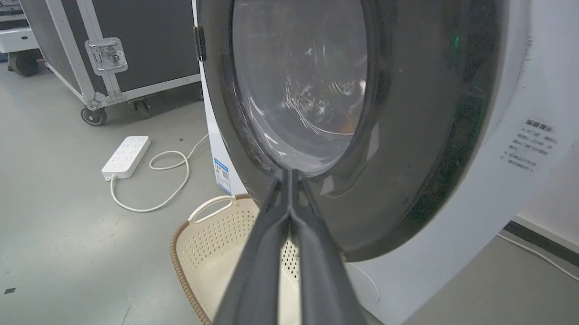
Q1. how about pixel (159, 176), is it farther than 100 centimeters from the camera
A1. nope

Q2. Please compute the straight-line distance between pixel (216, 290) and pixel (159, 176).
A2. 49.2 centimeters or so.

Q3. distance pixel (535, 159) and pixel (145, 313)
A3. Around 69.1 centimeters, point to point.

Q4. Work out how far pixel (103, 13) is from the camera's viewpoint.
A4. Somewhere near 79.7 centimeters.

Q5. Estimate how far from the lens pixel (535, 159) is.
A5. It's 21.5 centimeters away.

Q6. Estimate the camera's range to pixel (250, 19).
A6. That's 39.8 centimeters.

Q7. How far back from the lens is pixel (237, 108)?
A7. Its depth is about 47.0 centimeters.

